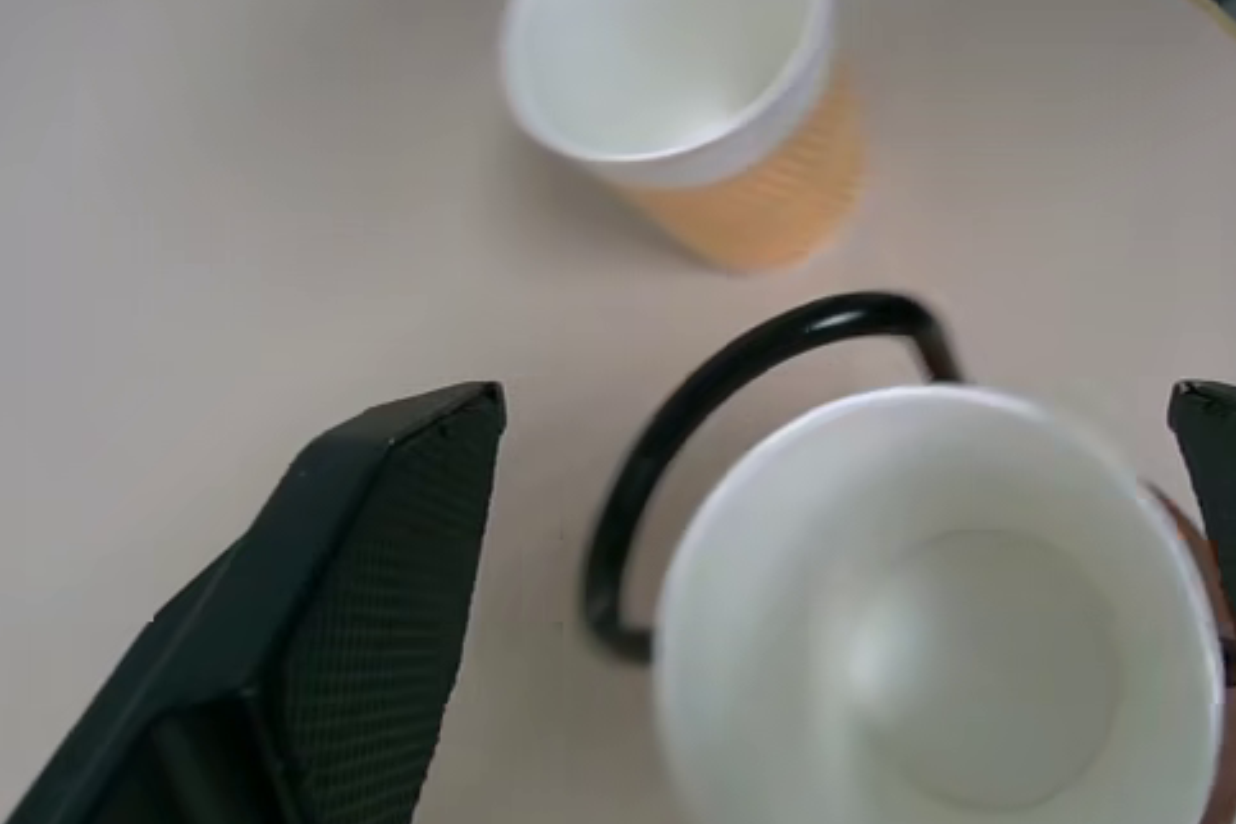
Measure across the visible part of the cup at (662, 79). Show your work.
Real span ≈ 7.2 cm
Opposite edges: (510, 105), (833, 51)
Span in the image = √((833 − 510)² + (105 − 51)²) = 327 px
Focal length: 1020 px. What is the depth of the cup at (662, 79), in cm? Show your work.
Distance from the camera = focal length × real span ÷ span in the image = 1020 × 7.2 ÷ 327 = 22.5 cm
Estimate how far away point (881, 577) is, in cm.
20.3
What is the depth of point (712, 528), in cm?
15.2
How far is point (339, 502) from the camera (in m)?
0.070
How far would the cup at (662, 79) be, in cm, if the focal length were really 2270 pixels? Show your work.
Distance from the camera = focal length × real span ÷ span in the image = 2270 × 7.2 ÷ 327 = 50.0 cm
